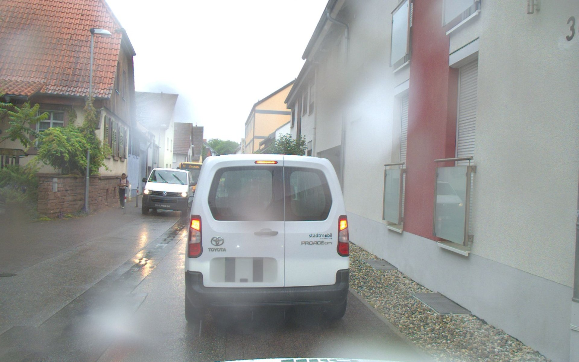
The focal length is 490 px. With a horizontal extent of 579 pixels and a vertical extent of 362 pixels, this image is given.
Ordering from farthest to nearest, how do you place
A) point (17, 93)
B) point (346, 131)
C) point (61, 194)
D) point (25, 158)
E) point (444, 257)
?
1. point (25, 158)
2. point (17, 93)
3. point (61, 194)
4. point (346, 131)
5. point (444, 257)

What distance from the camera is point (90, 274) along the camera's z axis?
7729 millimetres

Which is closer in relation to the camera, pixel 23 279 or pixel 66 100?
pixel 23 279

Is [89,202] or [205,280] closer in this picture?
[205,280]

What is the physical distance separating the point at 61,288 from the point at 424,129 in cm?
588

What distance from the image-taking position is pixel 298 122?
2779 cm

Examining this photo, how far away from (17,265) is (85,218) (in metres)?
8.62

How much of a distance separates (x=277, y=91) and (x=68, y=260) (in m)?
46.7

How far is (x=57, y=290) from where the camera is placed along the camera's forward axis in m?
6.60

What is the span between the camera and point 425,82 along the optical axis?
788cm

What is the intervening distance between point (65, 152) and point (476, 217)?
45.6 ft

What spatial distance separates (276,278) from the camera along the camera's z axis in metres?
4.87

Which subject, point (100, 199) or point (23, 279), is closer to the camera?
point (23, 279)

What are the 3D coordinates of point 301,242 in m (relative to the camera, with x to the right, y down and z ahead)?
(0.08, 0.62, 4.93)

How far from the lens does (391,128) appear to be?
31.8ft

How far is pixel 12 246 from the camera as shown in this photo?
9.92 metres

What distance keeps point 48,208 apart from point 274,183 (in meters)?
12.7

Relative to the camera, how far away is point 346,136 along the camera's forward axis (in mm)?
13948

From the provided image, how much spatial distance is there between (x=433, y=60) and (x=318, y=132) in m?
12.1

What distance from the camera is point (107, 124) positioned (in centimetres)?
1997

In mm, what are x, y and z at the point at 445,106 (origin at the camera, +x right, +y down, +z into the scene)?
(2187, -987, 7035)

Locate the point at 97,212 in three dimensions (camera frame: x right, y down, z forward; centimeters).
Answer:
(-752, 127, 1862)

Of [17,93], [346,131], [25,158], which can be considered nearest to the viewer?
[346,131]
